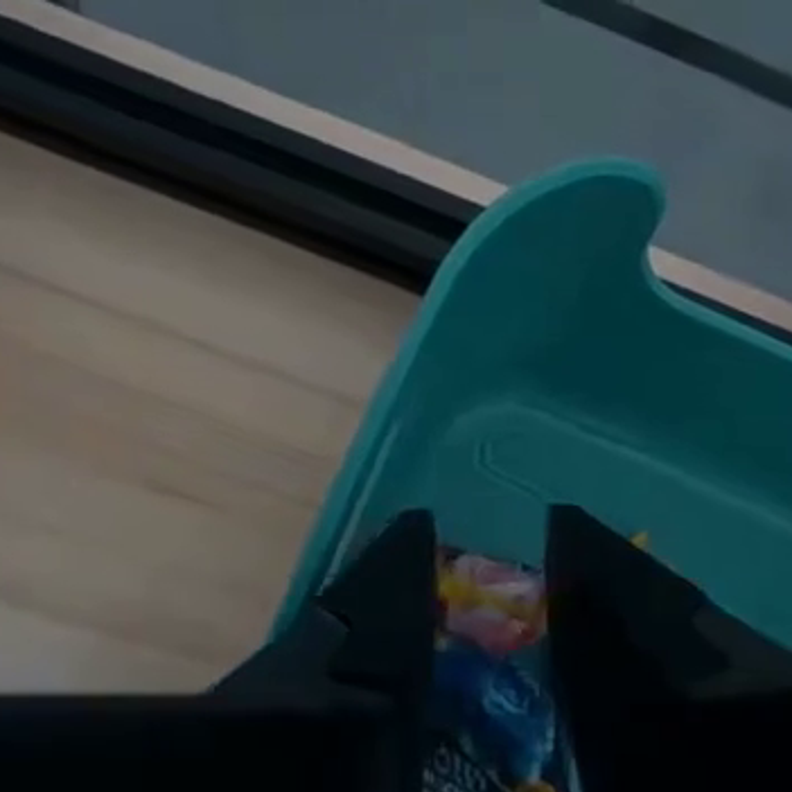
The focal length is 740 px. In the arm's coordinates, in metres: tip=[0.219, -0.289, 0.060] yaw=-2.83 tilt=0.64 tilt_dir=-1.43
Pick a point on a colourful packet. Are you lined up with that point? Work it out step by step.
Colourful packet: at (486, 621)
Where the gripper would land if lowered vertically: (407, 564)
Error right in the image ~ 0.016 m
Error up in the image ~ -0.012 m
Image right, in the arm's axes = (cos(yaw), sin(yaw)) = (cos(-2.83), sin(-2.83)) = (-0.952, -0.307)
Image up, in the arm's axes = (-sin(yaw), cos(yaw)) = (0.307, -0.952)
Move = error right * image right + error up * image up = 0.016 * (-0.952, -0.307) + (-0.012) * (0.307, -0.952) = (-0.019, 0.007) m
Target = tip + move = (0.219, -0.289) + (-0.019, 0.007) = (0.200, -0.282) m
Length of the move = sqrt((-0.019)**2 + 0.007**2) = 0.02025 m
Lined up (within 0.02 m)? 0.02025 >= 0.02, so no
